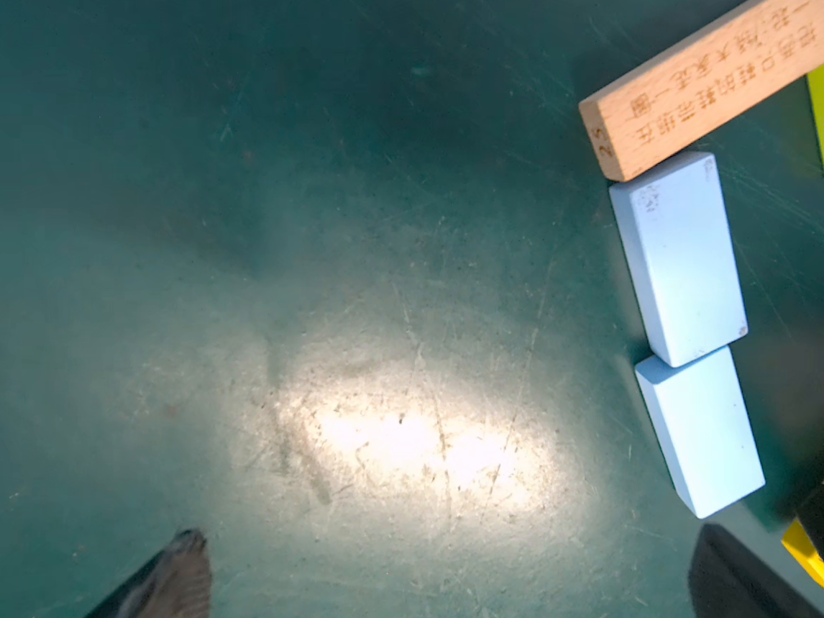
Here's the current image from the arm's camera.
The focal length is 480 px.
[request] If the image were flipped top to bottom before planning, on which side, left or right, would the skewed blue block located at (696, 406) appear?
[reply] Right.
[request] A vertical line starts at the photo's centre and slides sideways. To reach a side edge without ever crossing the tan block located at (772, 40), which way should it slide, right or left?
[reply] Left.
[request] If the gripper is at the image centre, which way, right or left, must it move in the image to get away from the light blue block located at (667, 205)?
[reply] Left.
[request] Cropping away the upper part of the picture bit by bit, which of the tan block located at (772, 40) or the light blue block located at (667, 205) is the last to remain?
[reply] The light blue block.
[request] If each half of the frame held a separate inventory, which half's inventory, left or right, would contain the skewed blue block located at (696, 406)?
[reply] Right.
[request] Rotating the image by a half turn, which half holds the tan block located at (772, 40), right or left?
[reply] Left.
